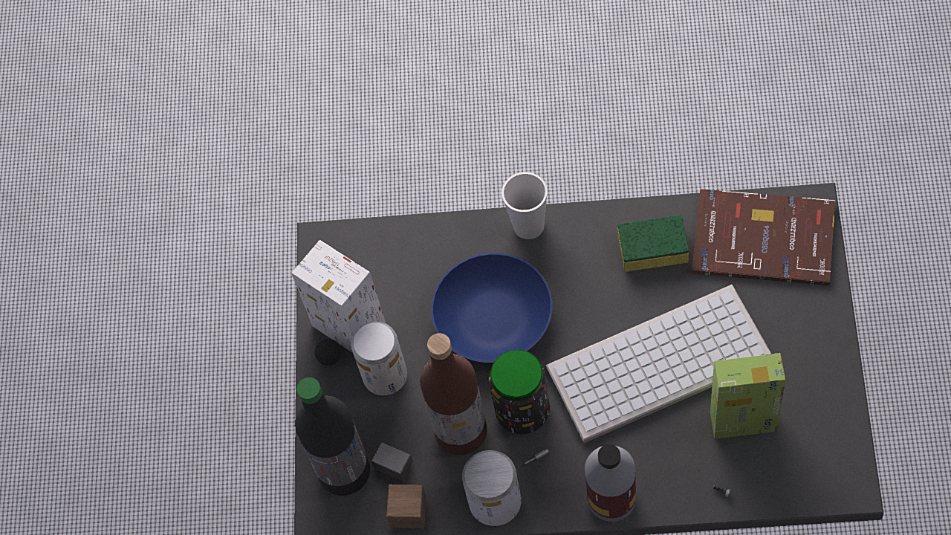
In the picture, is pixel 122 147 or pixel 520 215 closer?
pixel 520 215

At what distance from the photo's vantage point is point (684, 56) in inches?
143.46

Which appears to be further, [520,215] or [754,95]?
[754,95]

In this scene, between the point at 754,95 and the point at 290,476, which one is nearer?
the point at 290,476

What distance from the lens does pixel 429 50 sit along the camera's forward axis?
12.155 feet

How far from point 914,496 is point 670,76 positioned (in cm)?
98.2

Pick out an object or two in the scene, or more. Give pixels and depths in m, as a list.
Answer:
- bowl (492,306): 2.676 m
- bottle (452,398): 2.406 m

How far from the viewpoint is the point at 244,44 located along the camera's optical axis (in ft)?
12.31

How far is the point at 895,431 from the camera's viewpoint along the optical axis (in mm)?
3243

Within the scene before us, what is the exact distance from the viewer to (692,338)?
2.61m

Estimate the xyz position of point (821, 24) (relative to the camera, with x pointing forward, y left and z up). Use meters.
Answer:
(3.649, -0.701, 0.491)

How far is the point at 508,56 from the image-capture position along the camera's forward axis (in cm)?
368.1

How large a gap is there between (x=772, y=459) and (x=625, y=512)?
223 mm

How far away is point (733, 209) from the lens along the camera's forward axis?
270.5 cm

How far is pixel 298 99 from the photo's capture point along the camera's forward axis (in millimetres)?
3678

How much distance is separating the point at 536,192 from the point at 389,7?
1189mm

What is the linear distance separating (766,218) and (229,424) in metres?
1.18

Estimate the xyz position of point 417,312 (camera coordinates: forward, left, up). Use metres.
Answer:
(2.687, 0.086, -0.067)
